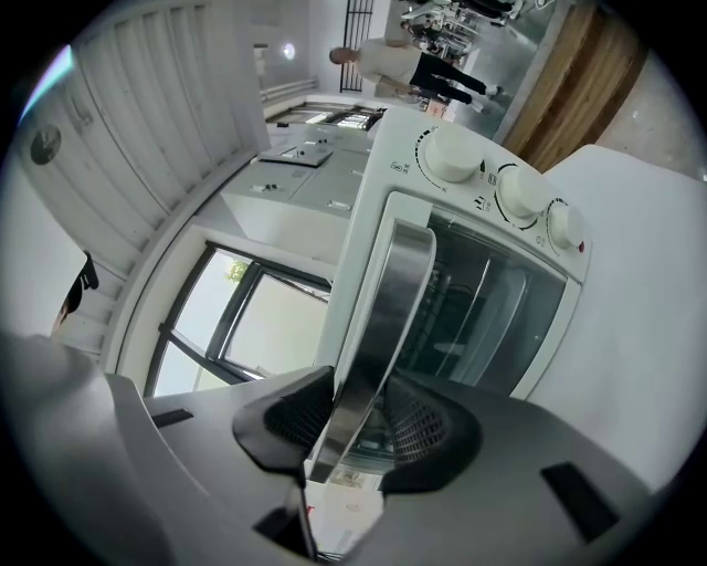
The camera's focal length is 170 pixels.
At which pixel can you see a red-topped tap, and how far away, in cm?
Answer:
I don't see a red-topped tap.
